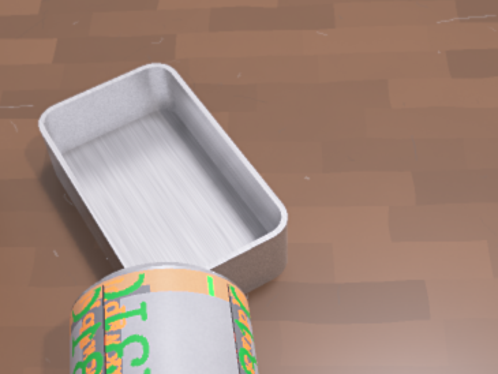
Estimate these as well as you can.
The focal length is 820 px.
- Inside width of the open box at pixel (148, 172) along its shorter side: 5.1 centimeters
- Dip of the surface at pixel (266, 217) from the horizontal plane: 89°
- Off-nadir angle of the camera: 39°
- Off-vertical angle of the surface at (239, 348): 33°
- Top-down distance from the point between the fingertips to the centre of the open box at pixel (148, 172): 14.1 centimeters
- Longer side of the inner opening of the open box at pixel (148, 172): 9.0 centimeters
